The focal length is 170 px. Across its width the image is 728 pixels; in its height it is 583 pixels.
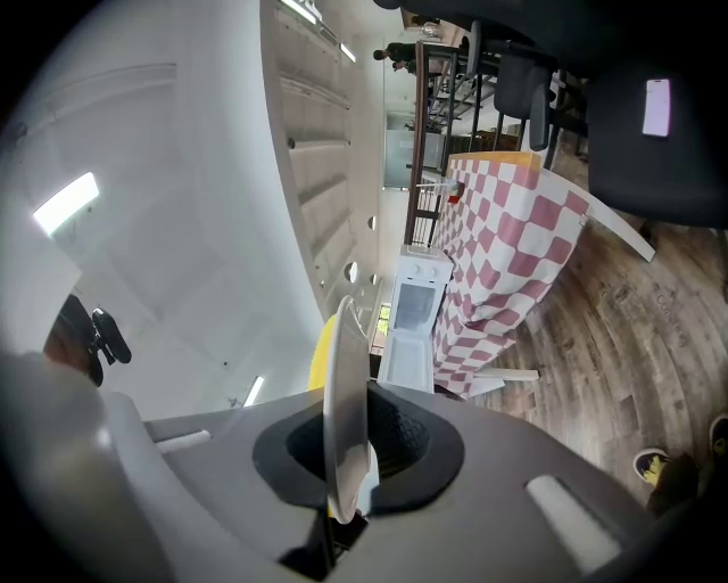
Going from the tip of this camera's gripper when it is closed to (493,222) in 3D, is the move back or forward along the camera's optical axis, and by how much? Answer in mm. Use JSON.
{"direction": "forward", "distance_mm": 272}

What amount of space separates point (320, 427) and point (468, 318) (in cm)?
56.8

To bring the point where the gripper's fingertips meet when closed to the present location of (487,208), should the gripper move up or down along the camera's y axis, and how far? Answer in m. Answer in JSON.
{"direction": "up", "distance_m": 0.305}

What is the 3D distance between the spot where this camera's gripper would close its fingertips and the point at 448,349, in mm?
659

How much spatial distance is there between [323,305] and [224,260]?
1717 millimetres

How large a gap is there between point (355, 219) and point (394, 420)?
231.61 inches

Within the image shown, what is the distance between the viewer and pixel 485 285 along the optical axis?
16.47 inches

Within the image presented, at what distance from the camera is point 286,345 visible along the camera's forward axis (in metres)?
3.64

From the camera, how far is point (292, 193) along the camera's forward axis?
1471 millimetres

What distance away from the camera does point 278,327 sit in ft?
10.96

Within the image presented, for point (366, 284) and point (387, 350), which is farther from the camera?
point (366, 284)

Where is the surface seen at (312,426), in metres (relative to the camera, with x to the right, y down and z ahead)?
(-0.023, 0.057, 0.063)

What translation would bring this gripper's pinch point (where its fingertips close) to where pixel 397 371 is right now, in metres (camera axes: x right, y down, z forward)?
(0.153, 0.285, 0.619)

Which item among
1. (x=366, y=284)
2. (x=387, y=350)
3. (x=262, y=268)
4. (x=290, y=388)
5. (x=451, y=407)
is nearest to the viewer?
(x=451, y=407)

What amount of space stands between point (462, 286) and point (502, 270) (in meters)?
0.22

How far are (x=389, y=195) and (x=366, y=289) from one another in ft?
11.01

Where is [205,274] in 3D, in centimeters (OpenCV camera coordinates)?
(-227.9, -30.1, 193.3)

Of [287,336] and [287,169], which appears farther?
[287,336]

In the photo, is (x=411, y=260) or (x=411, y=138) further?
(x=411, y=138)

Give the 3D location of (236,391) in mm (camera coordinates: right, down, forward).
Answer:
(-2393, 1767, 2519)

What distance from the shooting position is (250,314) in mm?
2891

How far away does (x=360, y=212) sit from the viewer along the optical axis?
17.035 ft

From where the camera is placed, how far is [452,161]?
783 mm

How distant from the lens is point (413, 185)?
3.752 ft

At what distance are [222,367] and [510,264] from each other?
3.69 metres

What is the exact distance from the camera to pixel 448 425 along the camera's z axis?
5.4 cm

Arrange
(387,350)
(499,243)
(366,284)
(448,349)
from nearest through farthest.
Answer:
(499,243) → (448,349) → (387,350) → (366,284)
